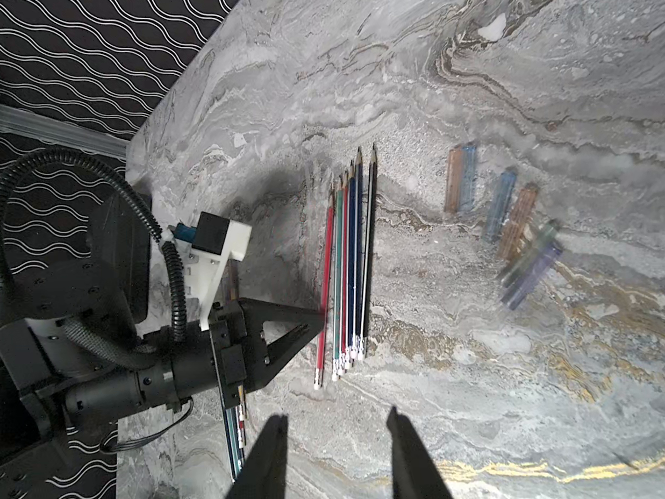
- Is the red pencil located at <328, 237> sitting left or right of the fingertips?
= left
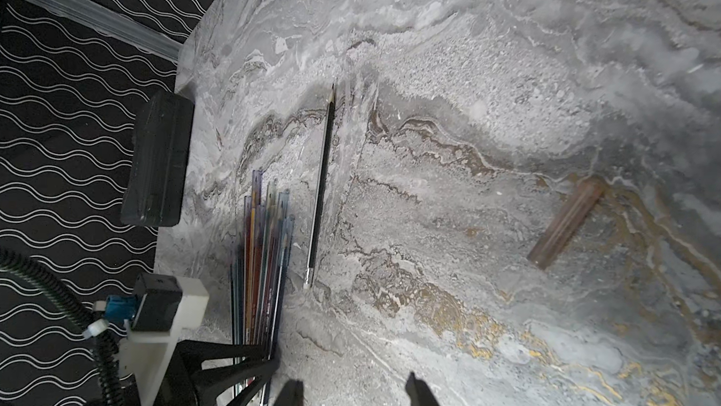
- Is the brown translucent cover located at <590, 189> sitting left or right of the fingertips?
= right
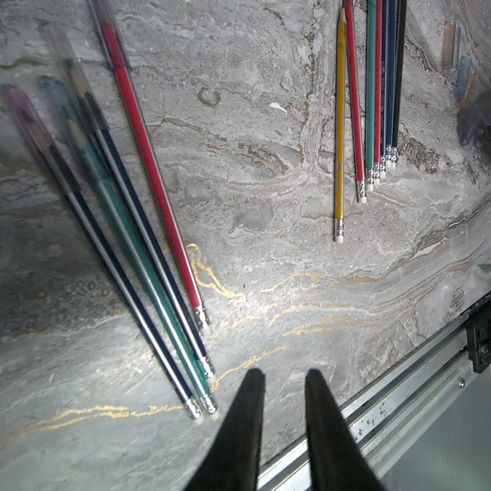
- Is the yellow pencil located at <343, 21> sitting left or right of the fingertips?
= right
